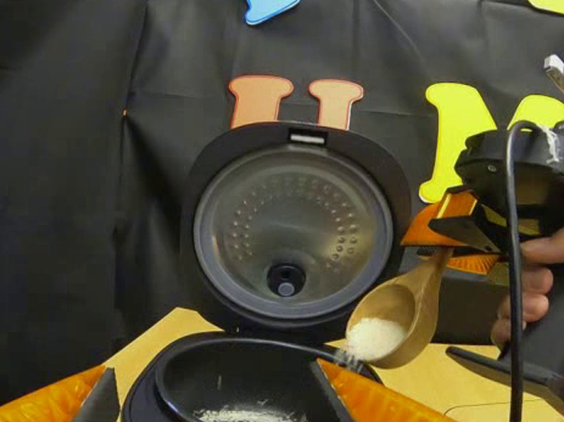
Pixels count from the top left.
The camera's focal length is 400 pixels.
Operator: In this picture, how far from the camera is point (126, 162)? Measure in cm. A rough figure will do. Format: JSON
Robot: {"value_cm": 90}
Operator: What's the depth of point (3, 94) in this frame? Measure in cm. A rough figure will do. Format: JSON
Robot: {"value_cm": 61}
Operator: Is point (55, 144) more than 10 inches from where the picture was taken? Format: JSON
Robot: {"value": true}
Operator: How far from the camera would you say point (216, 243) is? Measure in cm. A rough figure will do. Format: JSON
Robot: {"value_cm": 36}
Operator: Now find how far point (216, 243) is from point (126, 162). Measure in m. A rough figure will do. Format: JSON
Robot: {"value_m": 0.65}
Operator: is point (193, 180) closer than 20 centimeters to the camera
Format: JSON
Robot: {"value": false}
